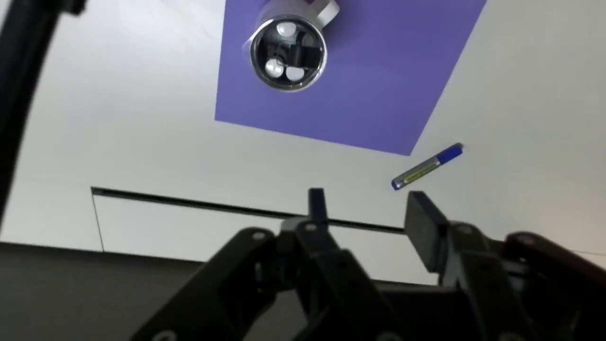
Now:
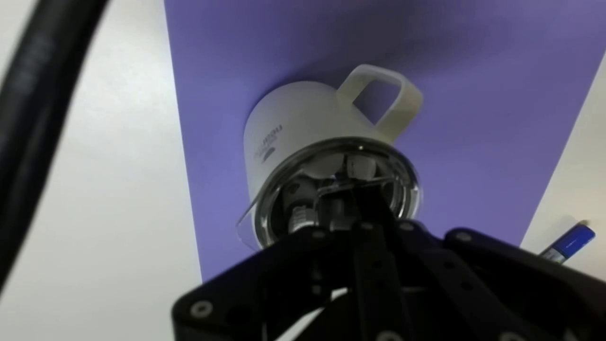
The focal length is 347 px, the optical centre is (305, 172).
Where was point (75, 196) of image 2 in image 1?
[163, 31]
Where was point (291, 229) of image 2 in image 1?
[266, 61]
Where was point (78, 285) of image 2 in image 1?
[149, 87]
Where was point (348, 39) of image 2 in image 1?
out of view
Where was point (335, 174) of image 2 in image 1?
[290, 37]
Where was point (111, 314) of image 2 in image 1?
[161, 112]
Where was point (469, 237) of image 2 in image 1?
on the gripper
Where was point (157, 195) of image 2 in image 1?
[204, 43]
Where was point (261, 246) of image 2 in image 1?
[251, 61]
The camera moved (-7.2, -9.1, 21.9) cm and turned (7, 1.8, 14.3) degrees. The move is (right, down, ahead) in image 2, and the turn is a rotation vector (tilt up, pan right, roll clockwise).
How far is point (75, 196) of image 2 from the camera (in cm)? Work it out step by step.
Match in image 1: (163, 31)
Lens distortion: small
Without the rotation = (163, 31) rotated by (-7, -1.8, -14.3) degrees = (131, 115)
Shift in y = 115 - 196 = -81 px
Pixels from centre = 115 - 172 = -57 px
Depth = (focal length * move down - pixels from centre * move ahead) / shift = (347 * (-9.1) - (-57) * 21.9) / (-81) = (-3157.7 - (-1248.3)) / (-81) = -1909.4 / (-81) = 23.6 cm
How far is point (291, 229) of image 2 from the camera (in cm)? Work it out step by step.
Match in image 1: (266, 61)
Lens distortion: small
Without the rotation = (266, 61) rotated by (-7, -1.8, -14.3) degrees = (236, 119)
Shift in y = 119 - 229 = -110 px
Pixels from centre = 119 - 172 = -53 px
Depth = (focal length * move down - pixels from centre * move ahead) / shift = (347 * (-9.1) - (-53) * 21.9) / (-110) = (-3157.7 - (-1160.7)) / (-110) = -1997 / (-110) = 18.2 cm
